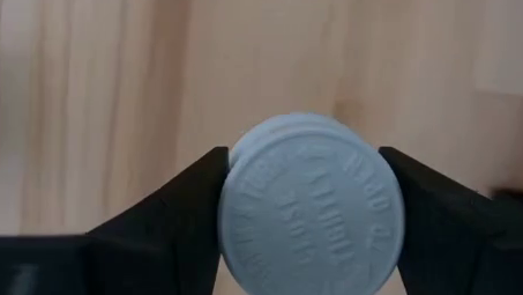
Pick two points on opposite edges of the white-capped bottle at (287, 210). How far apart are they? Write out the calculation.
True size ~ 4.3 cm
Opposite edges: (218, 210), (404, 210)
Size in pixels = 404 - 218 = 186 px
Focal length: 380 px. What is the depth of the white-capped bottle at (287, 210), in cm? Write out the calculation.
Distance = focal length * true size / size in pixels = 380 * 4.3 / 186 = 8.8 cm
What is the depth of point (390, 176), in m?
0.09
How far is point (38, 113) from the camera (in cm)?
27.9
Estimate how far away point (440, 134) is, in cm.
26.2
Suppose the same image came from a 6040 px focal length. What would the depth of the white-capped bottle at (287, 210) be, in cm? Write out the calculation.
Distance = focal length * true size / size in pixels = 6040 * 4.3 / 186 = 139.6 cm
